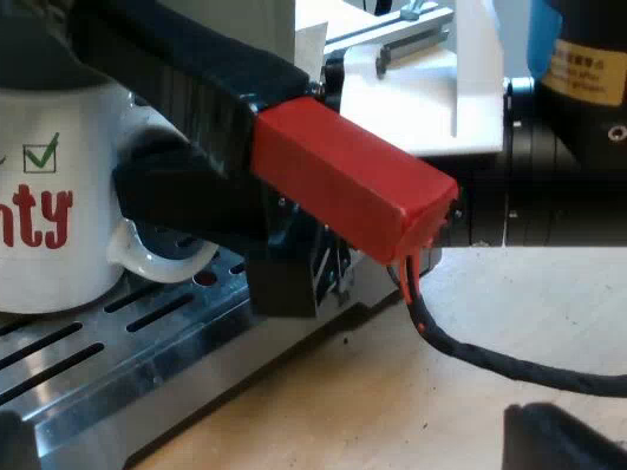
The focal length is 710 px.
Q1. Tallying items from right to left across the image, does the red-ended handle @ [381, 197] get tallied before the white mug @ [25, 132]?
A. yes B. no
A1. A.

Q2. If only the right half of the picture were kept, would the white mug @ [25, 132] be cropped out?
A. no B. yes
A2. B.

